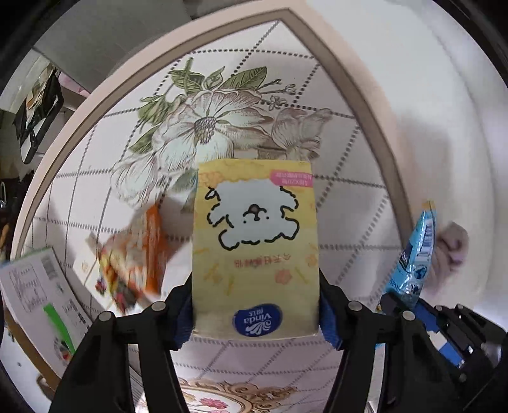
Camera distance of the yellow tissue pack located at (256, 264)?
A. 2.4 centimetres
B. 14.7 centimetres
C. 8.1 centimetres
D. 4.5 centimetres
C.
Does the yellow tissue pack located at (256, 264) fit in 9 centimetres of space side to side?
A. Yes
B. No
A.
